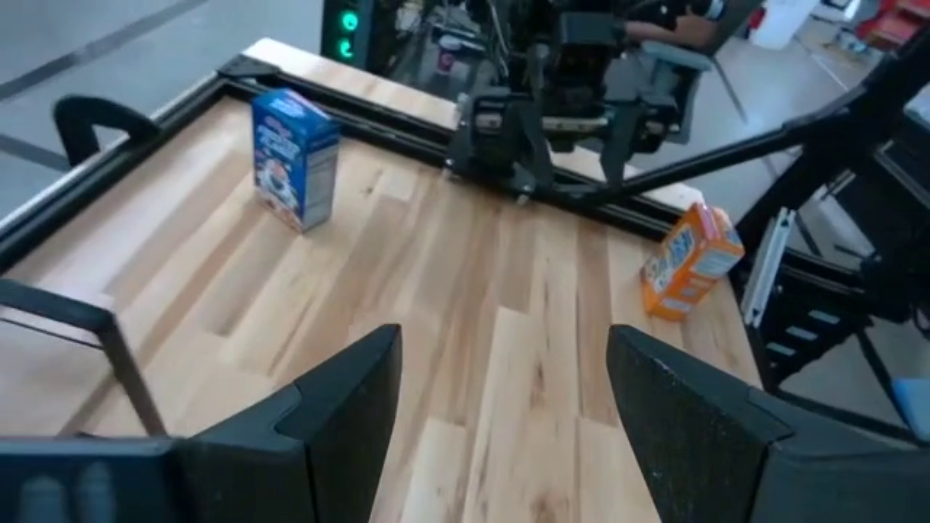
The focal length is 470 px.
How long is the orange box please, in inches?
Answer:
Approximately 5.3 inches
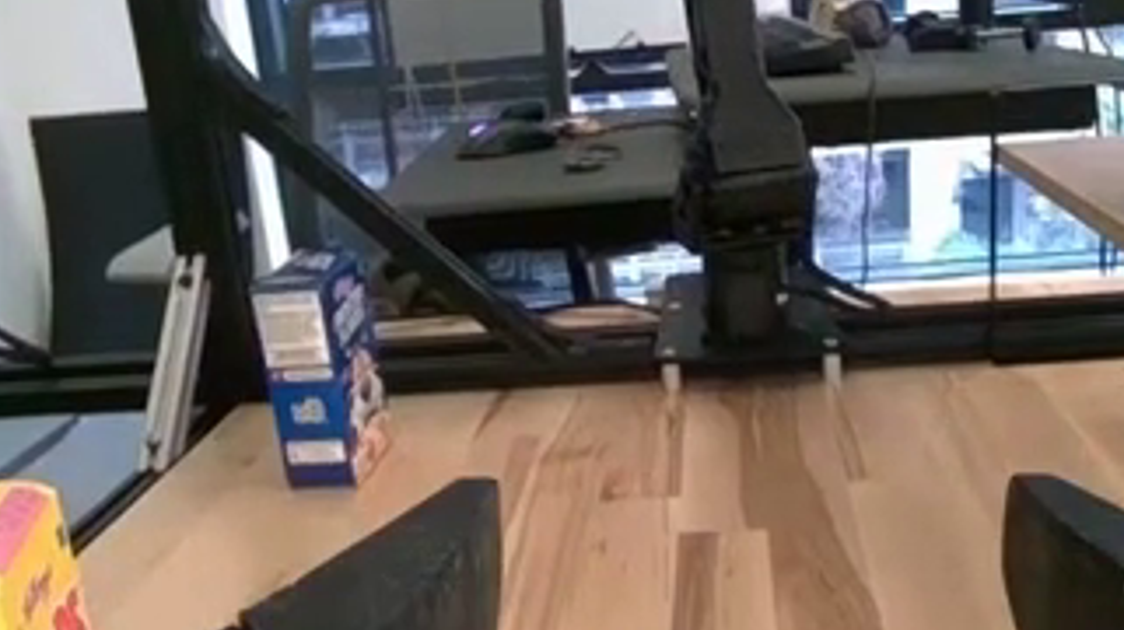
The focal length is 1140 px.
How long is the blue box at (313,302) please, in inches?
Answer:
Approximately 5.3 inches
